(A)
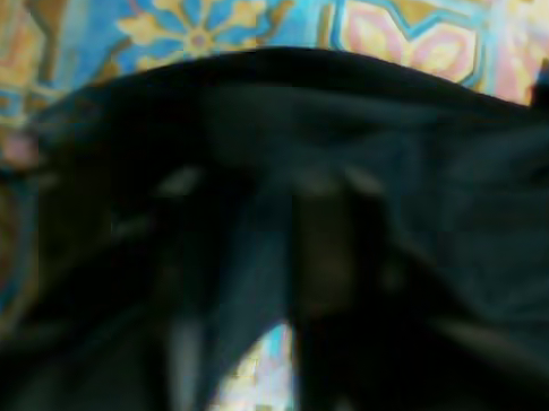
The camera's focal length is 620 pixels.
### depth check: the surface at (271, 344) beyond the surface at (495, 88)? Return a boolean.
False

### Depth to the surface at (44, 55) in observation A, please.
22.2 centimetres.

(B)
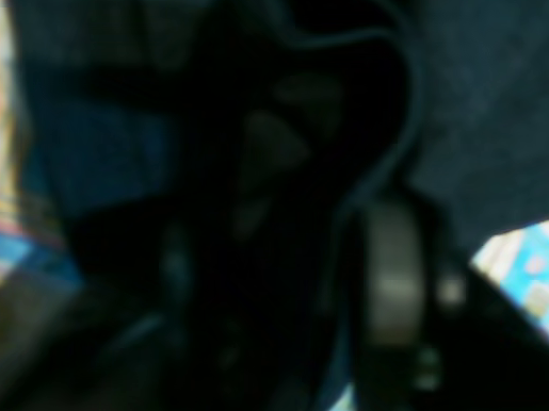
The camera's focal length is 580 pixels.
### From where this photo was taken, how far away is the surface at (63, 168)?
10.4 centimetres.

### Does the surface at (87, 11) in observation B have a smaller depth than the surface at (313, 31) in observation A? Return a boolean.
True

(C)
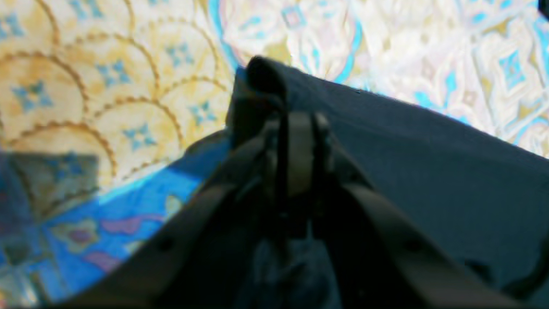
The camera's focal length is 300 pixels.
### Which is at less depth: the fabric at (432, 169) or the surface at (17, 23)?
The surface at (17, 23).

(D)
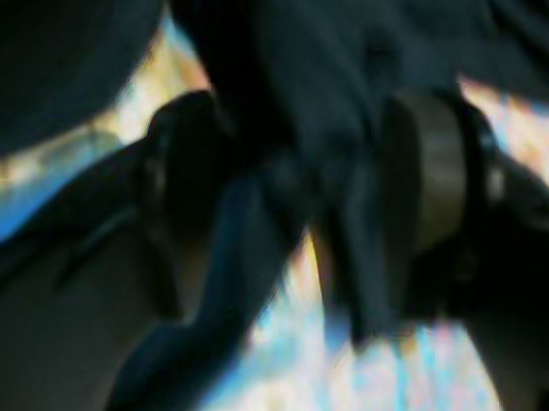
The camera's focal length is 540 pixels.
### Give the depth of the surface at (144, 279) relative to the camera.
9.6 centimetres.

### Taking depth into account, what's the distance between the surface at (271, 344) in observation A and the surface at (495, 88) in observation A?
15.2 centimetres.

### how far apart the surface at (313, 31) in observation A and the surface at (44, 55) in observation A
10.4 centimetres.

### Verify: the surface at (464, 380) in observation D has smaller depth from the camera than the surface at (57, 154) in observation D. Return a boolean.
False

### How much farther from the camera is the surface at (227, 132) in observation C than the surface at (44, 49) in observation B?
4.3 centimetres.

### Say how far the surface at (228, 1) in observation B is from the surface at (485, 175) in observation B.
6.0 centimetres.

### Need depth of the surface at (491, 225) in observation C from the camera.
19.9 centimetres.

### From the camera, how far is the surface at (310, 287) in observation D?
20.7 centimetres.

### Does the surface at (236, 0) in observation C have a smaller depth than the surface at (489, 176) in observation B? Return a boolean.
False

